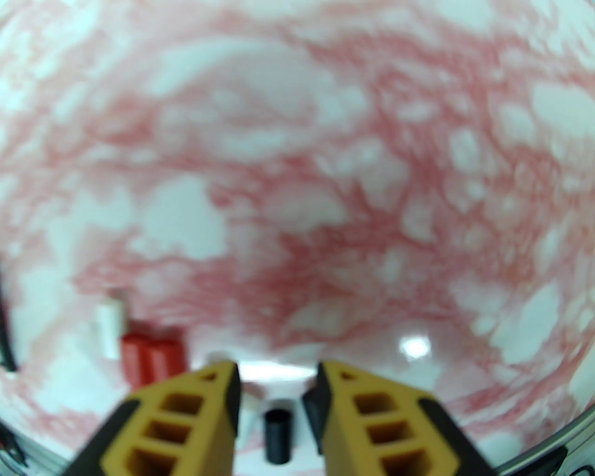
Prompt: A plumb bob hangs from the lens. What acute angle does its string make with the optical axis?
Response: About 7 degrees

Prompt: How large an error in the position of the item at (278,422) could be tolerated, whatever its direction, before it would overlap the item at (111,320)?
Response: About 3.2 inches

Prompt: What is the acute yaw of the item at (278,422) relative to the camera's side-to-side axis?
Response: About 89 degrees

